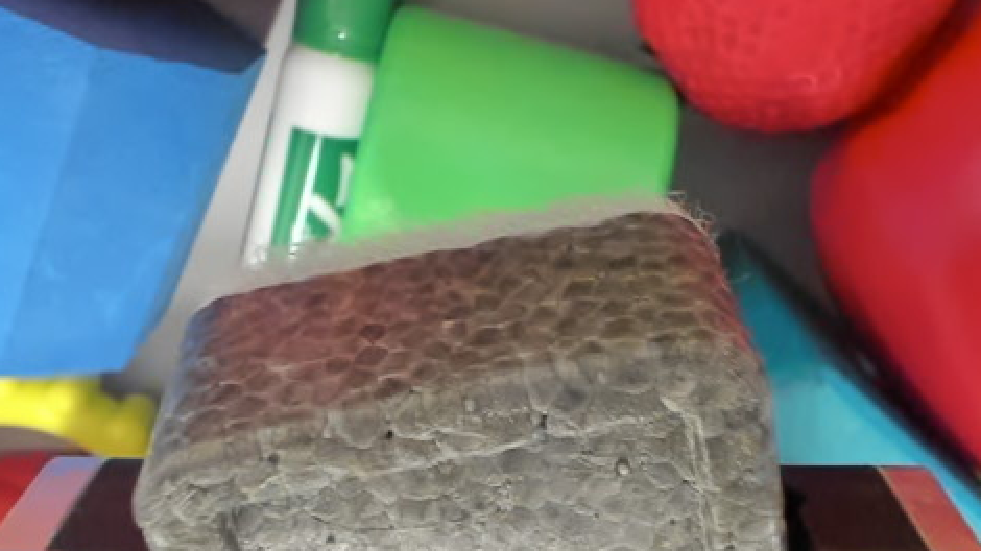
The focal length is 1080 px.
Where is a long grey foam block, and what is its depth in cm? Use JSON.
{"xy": [468, 478], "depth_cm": 8.6}
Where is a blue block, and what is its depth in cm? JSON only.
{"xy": [46, 113], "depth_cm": 13.4}
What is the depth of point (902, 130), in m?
0.147
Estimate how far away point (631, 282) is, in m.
0.093
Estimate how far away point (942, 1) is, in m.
0.147
